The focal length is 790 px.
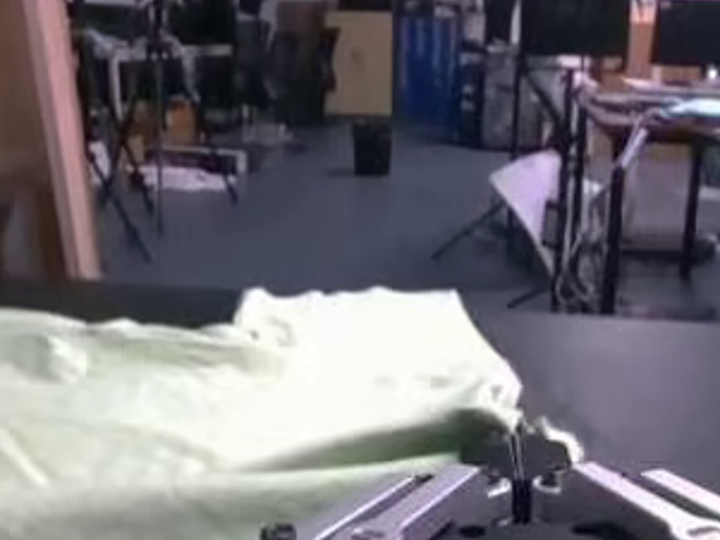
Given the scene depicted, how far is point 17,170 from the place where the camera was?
48.99 inches

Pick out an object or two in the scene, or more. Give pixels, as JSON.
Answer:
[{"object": "shirt", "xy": [63, 445]}]

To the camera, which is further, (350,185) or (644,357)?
(350,185)

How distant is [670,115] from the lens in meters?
1.817

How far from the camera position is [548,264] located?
3.088 metres

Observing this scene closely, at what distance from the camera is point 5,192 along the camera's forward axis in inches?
49.22

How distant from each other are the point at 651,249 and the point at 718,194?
20.90 inches

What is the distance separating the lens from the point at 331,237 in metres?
3.776

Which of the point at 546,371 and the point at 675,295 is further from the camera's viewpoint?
the point at 675,295

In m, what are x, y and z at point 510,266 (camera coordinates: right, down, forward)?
(0.656, -0.016, 3.335)

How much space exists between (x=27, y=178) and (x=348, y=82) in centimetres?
654.6

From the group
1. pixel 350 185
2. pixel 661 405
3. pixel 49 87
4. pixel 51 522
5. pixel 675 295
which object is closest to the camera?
pixel 51 522

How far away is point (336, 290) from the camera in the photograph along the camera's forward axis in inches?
122.06

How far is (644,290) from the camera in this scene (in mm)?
3023

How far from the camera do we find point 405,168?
542.9 cm

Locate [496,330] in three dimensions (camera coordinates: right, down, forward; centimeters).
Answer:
(9.5, 4.2, 53.6)

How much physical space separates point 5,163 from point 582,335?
98.6 centimetres

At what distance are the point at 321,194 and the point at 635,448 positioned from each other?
4.336 metres
